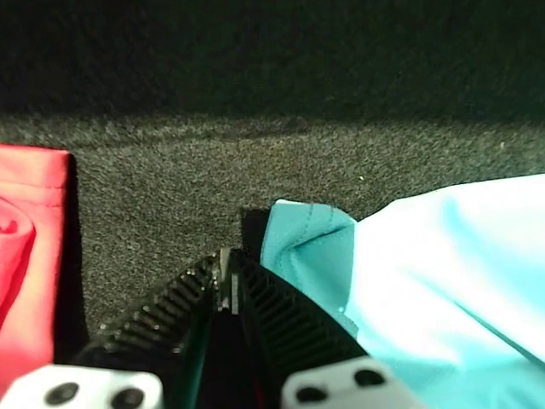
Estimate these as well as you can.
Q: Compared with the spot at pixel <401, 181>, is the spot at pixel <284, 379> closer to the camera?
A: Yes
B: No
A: A: Yes
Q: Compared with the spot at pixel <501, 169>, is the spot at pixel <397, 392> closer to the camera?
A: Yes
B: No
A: A: Yes
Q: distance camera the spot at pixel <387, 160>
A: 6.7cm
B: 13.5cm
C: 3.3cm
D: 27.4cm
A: B: 13.5cm
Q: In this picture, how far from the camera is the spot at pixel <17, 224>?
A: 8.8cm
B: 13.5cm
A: B: 13.5cm
